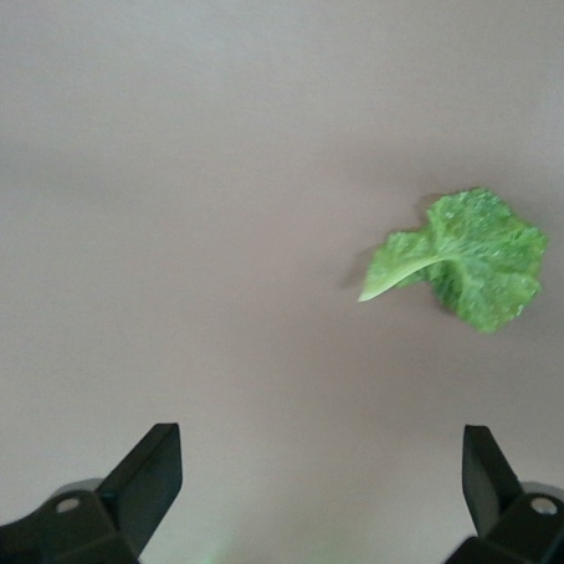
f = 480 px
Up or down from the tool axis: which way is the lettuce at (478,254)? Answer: up
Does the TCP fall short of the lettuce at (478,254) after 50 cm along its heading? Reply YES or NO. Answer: NO
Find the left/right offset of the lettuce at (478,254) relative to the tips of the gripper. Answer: 12.5 cm to the right
